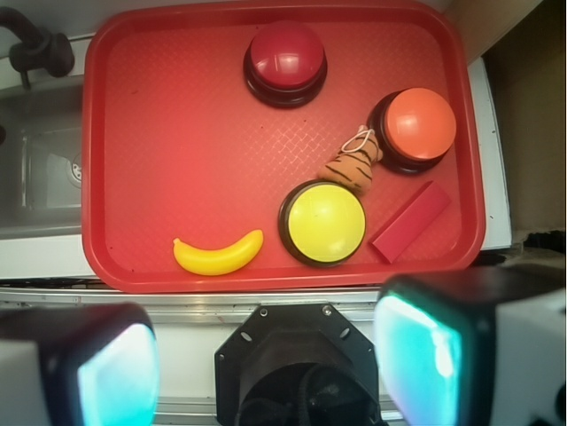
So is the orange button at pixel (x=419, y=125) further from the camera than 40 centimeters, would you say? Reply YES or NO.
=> NO
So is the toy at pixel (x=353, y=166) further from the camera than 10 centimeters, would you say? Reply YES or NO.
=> YES
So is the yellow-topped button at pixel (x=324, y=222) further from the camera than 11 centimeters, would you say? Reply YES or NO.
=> YES
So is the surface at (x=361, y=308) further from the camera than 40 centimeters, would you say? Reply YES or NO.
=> NO
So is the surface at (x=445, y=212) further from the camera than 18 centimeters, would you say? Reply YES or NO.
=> YES
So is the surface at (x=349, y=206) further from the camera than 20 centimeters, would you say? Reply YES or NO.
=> YES
